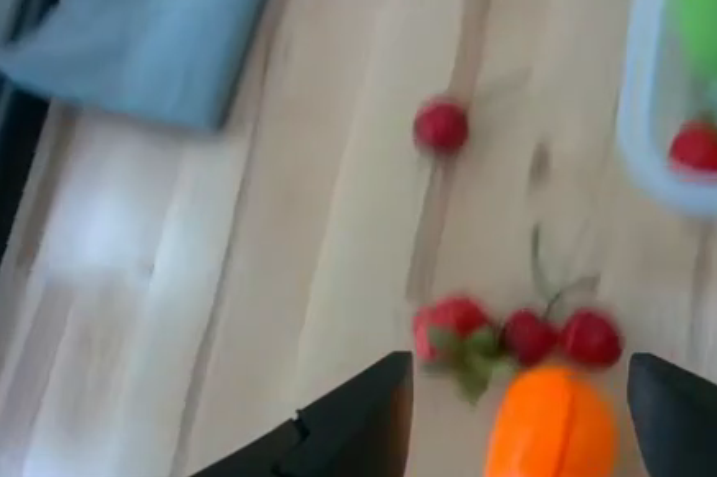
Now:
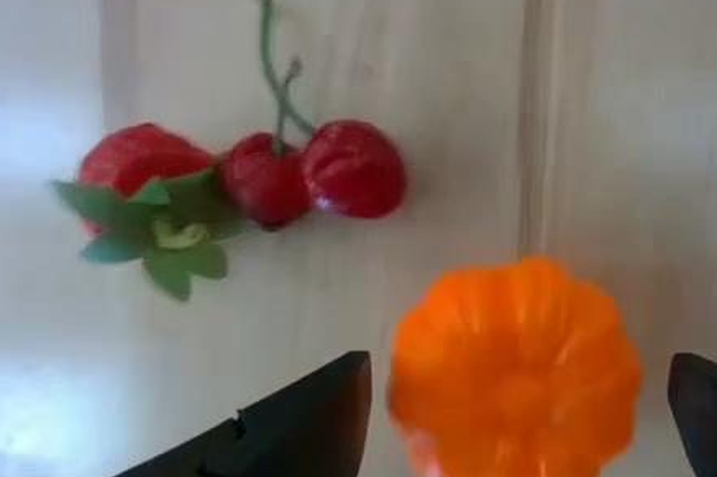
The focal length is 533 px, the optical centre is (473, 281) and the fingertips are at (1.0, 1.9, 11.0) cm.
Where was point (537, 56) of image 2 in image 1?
[703, 289]
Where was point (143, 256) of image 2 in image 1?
[456, 373]
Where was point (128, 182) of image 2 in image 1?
[461, 328]
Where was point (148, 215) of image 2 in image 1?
[467, 349]
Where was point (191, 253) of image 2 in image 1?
[483, 375]
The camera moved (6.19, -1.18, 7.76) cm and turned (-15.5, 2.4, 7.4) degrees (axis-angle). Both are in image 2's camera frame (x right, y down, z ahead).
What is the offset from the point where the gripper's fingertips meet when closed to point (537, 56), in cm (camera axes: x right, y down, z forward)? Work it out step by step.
Match in image 1: (703, 289)
Lens distortion: small
Without the rotation = (703, 289) rotated by (15.5, -2.4, -7.4) degrees = (675, 114)
Disparity in x = 675 - 537 = 138 px
Pixels from centre = 675 - 473 = 202 px
Depth = (focal length * move right - pixels from centre * move ahead) / disparity = (533 * 6.19 - 202 * 7.76) / 138 = (3299.27 - 1567.52) / 138 = 1731.75 / 138 = 12.5 cm
Right of the camera = (x - centre x) * depth / focal length = (537 - 473) * 12.5 / 533 = 1.5 cm
Down from the camera = (y - centre y) * depth / focal length = (56 - 281) * 12.5 / 533 = -5.3 cm
From the fingertips = (right, down, depth) - fingertips = (1.5, -5.3, 12.5) - (1.0, 1.9, 11.0) = (0.5, -7.2, 1.5) cm
Between the fingers? no
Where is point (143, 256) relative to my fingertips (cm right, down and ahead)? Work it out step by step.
Match in image 1: (456, 373)
Lens distortion: small
Without the rotation = (456, 373) rotated by (15.5, -2.4, -7.4) degrees = (436, 231)
Disparity in x = 436 - 143 = 293 px
Pixels from centre = 436 - 473 = -37 px
Depth = (focal length * move right - pixels from centre * move ahead) / disparity = (533 * 6.19 - (-37) * 7.76) / 293 = (3299.27 - (-287.12)) / 293 = 3586.39 / 293 = 12.2 cm
Right of the camera = (x - centre x) * depth / focal length = (143 - 473) * 12.2 / 533 = -7.6 cm
Down from the camera = (y - centre y) * depth / focal length = (256 - 281) * 12.2 / 533 = -0.6 cm
From the fingertips = (right, down, depth) - fingertips = (-7.6, -0.6, 12.2) - (1.0, 1.9, 11.0) = (-8.6, -2.5, 1.2) cm
Between the fingers? no
